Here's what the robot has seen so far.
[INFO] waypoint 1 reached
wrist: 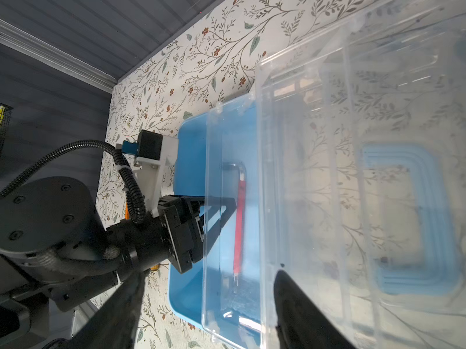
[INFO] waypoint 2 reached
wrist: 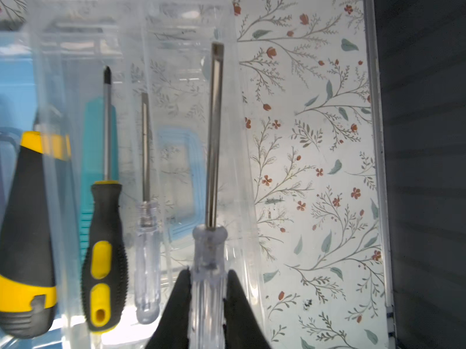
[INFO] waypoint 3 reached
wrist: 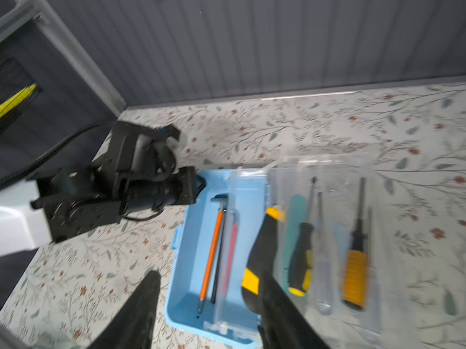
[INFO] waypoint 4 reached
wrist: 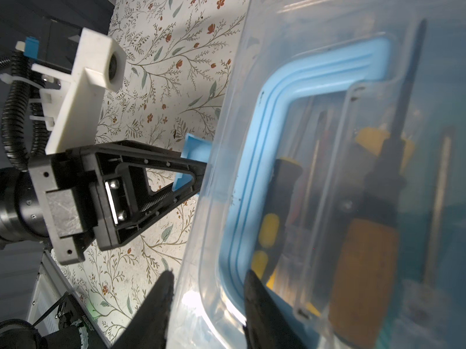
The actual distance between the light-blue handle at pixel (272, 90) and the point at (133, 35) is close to 49.2 centimetres.
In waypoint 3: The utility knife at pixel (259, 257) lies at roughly 30.3 centimetres from the camera.
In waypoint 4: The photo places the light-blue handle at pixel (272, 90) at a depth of 10.2 centimetres.
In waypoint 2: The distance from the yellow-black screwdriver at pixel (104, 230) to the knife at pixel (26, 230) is 7.5 centimetres.
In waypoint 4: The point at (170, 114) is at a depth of 32.7 centimetres.
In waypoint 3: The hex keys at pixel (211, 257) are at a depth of 39.2 centimetres.
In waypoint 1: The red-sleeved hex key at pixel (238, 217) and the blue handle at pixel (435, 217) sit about 20.1 centimetres from each other.
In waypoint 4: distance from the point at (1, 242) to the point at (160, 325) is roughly 15.4 centimetres
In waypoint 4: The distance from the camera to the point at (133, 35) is 42.7 centimetres.
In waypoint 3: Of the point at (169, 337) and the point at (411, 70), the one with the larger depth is the point at (411, 70).
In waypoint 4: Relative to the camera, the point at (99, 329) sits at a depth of 33.5 centimetres.
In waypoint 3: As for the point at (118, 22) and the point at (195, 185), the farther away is the point at (118, 22).
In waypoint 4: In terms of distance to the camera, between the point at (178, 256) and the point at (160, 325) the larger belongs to the point at (178, 256).
